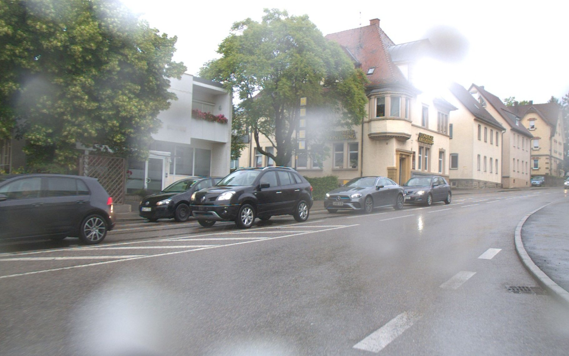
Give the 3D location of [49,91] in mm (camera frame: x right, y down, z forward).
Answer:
(-8516, -3004, 18404)

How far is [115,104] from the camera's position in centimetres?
1951

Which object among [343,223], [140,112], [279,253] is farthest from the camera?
[140,112]

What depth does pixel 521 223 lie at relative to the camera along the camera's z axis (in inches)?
562

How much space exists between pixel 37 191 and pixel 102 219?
1447 mm

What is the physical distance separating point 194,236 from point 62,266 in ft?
13.7

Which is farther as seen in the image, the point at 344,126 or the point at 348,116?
the point at 344,126

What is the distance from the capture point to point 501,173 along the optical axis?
59.5m

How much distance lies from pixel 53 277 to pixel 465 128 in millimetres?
50406

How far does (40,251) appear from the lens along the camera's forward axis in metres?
9.23

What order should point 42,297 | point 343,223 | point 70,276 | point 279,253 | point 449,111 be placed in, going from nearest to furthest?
point 42,297 < point 70,276 < point 279,253 < point 343,223 < point 449,111

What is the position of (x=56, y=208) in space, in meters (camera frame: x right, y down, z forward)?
(-4.52, 0.57, 10.09)

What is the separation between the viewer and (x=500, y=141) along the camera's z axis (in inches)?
2339

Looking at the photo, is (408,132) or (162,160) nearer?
(162,160)

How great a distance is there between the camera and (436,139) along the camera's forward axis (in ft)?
146

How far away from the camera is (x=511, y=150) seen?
2480 inches

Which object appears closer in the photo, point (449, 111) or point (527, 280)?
point (527, 280)

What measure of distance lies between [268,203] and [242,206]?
108 cm

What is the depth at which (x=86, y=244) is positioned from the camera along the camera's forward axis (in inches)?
402

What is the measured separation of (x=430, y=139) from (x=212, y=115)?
2036cm

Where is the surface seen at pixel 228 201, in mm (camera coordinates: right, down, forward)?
(-1529, 602, 13775)

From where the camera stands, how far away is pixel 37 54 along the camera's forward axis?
18.5 m

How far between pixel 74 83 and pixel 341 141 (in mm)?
26128
